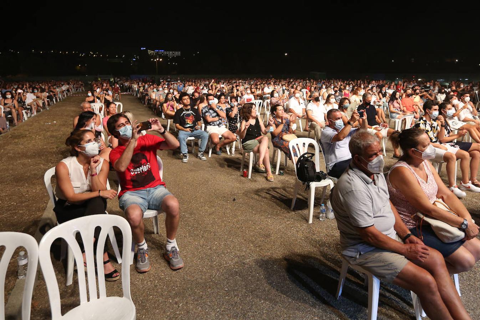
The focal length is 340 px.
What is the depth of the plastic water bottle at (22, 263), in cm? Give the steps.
Edge pixels: (22, 250), (22, 279)
Real size: about 25.9 cm
Apparent size = 279 - 250 = 29 px
Depth = focal length * real size / apparent size = 340 * 25.9 / 29 = 303.7 cm
